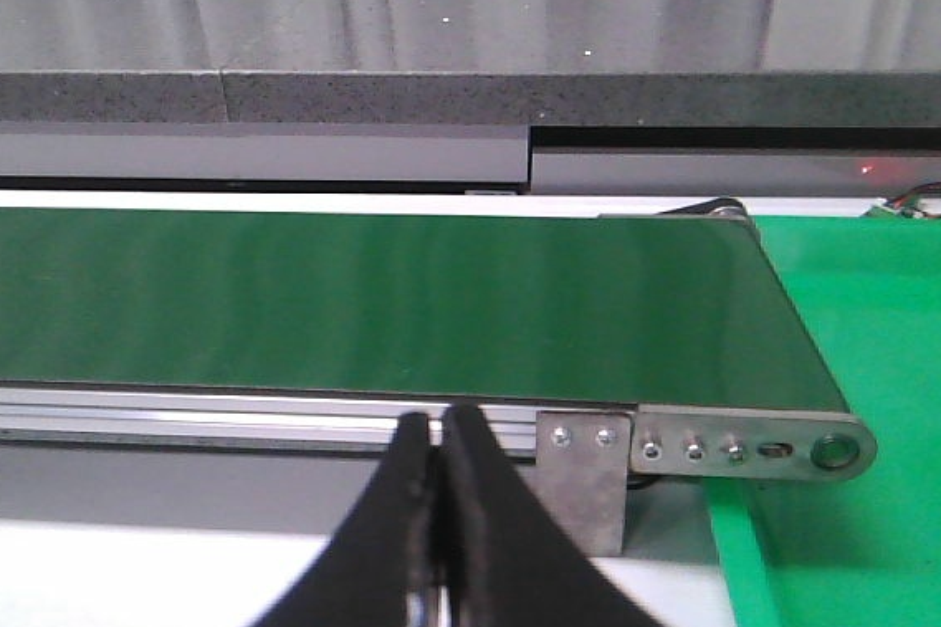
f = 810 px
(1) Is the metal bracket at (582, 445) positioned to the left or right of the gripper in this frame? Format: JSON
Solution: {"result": "right"}
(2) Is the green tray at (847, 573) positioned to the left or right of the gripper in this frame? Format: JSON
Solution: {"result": "right"}
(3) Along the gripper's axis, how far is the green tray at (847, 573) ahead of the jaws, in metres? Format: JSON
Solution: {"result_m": 0.132}
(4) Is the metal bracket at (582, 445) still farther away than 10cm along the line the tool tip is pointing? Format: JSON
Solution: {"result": true}
